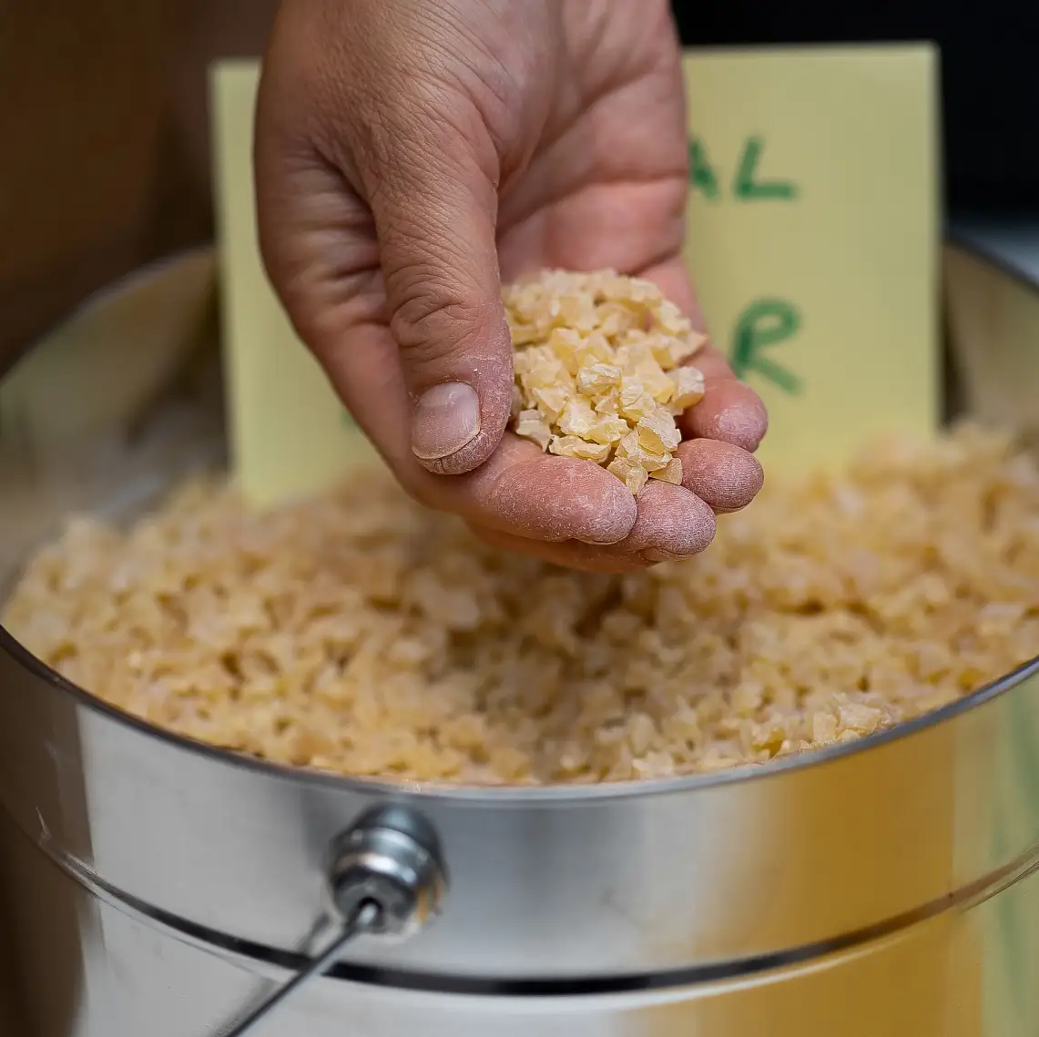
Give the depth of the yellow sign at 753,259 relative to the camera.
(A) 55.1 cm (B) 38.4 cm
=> (A)
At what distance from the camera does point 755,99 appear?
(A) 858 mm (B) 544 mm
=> (B)
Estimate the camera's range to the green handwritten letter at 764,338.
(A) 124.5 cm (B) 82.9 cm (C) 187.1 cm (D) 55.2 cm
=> (D)
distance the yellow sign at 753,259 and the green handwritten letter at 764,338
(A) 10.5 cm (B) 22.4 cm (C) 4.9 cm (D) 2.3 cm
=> (D)
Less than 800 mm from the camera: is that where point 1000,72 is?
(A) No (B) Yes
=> (B)
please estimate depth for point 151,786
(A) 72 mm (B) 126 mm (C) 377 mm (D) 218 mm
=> (C)
